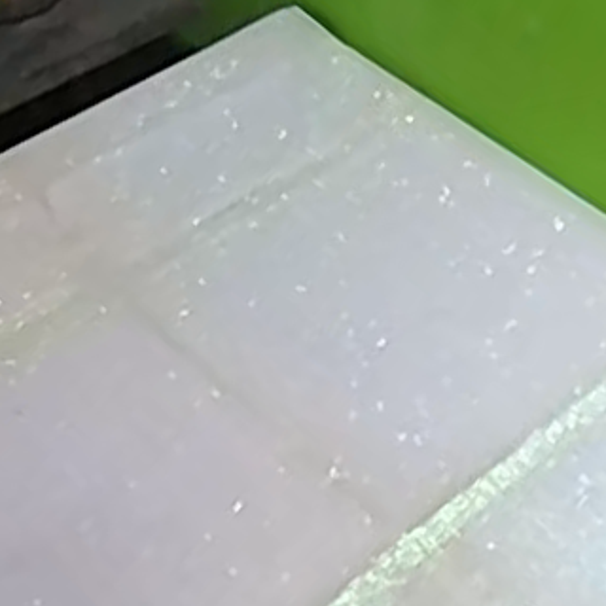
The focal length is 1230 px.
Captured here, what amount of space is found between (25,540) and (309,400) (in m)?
0.180

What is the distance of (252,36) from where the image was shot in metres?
0.982

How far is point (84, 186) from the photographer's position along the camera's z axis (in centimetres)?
87.9

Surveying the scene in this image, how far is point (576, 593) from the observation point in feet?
2.165

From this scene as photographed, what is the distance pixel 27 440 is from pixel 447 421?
0.249 m

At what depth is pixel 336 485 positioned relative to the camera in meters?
0.708

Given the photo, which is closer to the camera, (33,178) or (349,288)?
(349,288)

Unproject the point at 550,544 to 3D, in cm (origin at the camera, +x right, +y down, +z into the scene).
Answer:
(13.3, 12.9, 68.0)

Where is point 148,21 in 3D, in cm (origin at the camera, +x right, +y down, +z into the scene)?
(-13.3, -24.3, 104.1)

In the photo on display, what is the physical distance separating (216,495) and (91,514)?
2.78 inches

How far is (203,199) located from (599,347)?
289 millimetres

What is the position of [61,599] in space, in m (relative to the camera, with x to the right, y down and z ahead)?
(-0.129, 0.157, 0.672)

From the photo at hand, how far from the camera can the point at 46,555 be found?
0.688 metres

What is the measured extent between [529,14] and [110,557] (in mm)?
432

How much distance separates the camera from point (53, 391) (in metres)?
0.765

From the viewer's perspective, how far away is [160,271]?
2.724 feet

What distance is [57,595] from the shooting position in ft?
2.207

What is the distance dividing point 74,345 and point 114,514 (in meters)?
0.135

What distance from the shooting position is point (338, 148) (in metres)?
0.899
